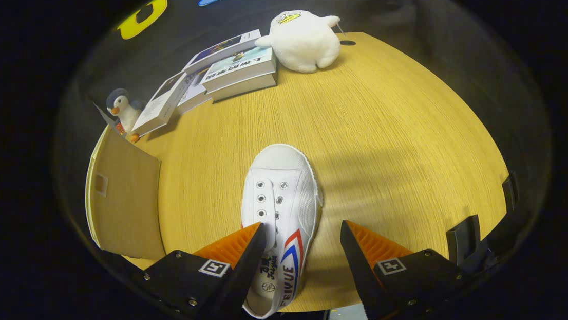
I want to know how far the wooden desk at column 380, row 138 is from the camera. -> 0.216 meters
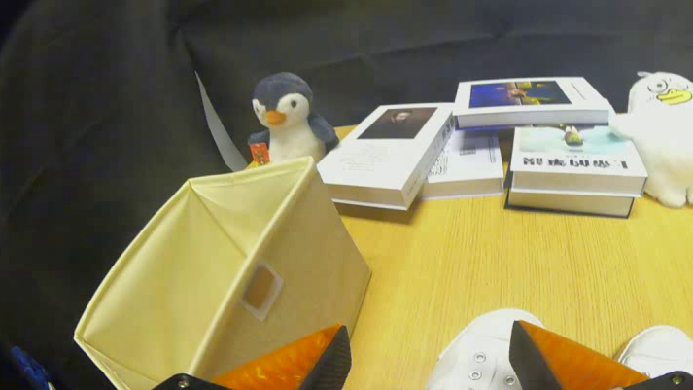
I want to know how far the white plush duck at column 677, row 136 is from the camera. -> 0.215 meters
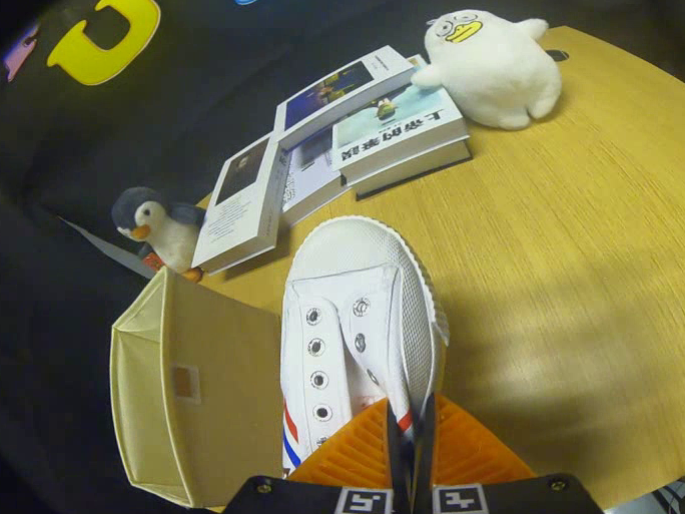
I want to know how far the beige storage box at column 191, row 392 is from the camera. -> 0.244 meters
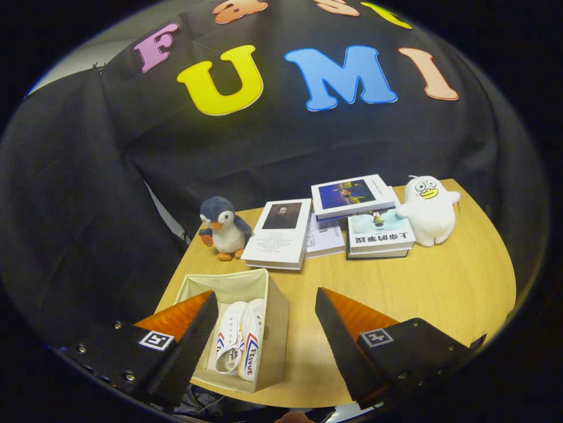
I want to know how far the white duck at column 430, row 208 is from the camera. -> 0.377 meters
